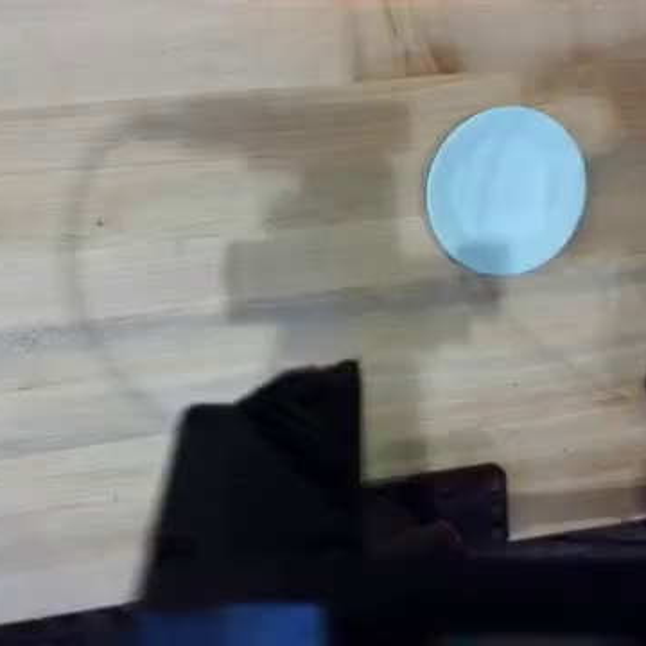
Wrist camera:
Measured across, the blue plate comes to 0.116m.
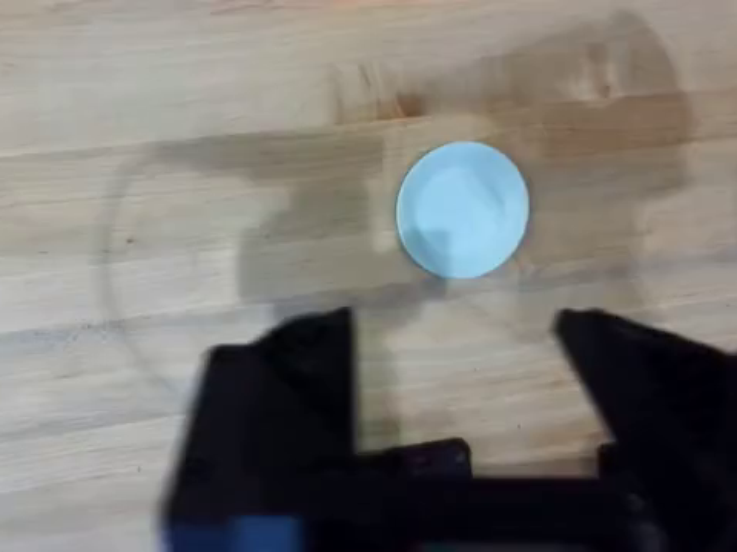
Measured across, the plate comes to 0.115m.
